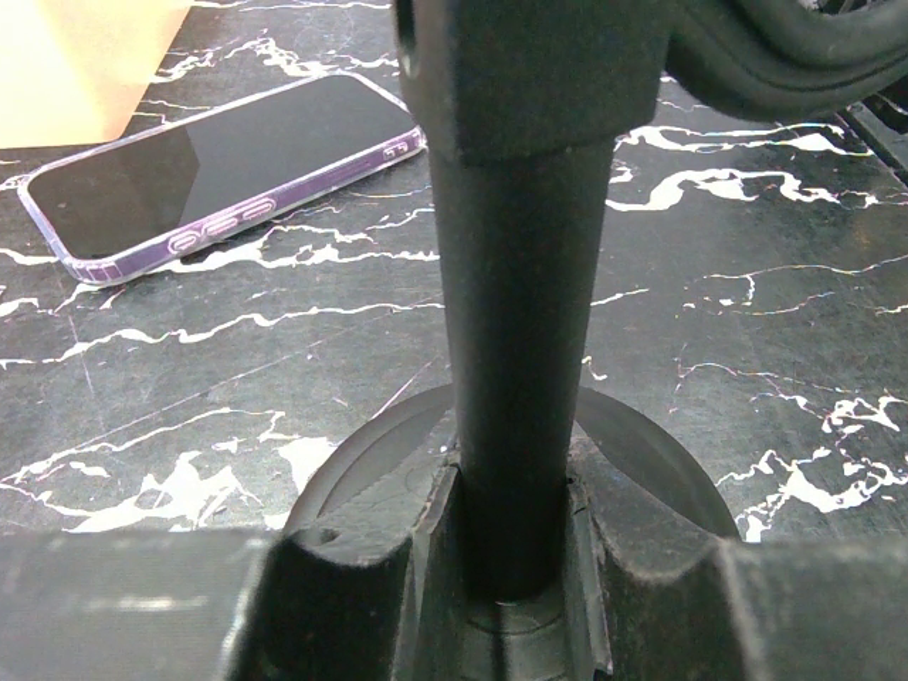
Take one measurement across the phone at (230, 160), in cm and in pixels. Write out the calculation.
Actual size ~ 15.7 cm
Opposite edges: (47, 240), (387, 93)
Size in pixels = sqrt((387 - 47)**2 + (240 - 93)**2) = 370 px
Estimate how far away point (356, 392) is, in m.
0.187
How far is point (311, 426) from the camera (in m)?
0.179
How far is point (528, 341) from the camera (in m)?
0.066
